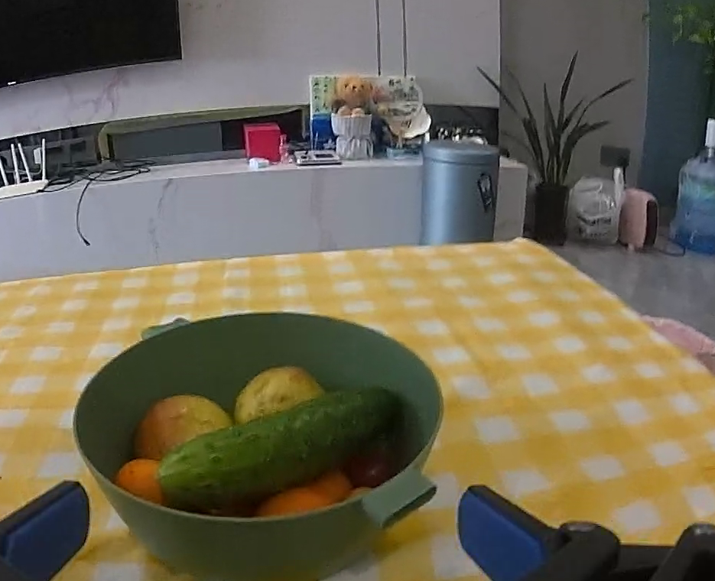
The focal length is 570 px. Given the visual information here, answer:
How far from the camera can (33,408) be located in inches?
15.64

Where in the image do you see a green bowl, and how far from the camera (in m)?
[207,550], 0.217 m

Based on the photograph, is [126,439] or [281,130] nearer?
[126,439]

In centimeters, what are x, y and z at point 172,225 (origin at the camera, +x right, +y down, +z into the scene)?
(-59.4, -22.0, 178.5)

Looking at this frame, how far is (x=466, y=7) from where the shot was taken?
6.417 ft

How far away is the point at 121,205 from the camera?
1.721 m

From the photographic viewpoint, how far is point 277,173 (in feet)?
5.928

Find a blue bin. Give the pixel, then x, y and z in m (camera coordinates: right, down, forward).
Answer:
(459,192), at (0.316, -0.302, 1.720)

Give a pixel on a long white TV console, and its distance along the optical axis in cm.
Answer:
[131, 221], 174.6 cm

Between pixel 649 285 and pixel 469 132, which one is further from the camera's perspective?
pixel 469 132

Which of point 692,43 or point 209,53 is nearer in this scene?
point 209,53

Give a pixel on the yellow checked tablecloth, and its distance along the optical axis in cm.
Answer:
[551, 374], 46.7 cm

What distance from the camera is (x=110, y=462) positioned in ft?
0.919

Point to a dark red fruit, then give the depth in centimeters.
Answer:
(372, 467), 31.1 centimeters

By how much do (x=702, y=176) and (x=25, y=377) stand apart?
2474mm

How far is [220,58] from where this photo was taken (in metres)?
1.856

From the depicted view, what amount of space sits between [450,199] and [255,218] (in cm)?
62.5

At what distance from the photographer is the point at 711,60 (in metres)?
2.140

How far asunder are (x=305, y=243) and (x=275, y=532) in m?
1.725

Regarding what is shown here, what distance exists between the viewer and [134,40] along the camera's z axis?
1682mm

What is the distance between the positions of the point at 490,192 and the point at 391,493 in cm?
161.3

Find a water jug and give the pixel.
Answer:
(704,206)

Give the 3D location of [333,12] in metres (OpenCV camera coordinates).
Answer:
(-0.056, -0.994, 1.875)
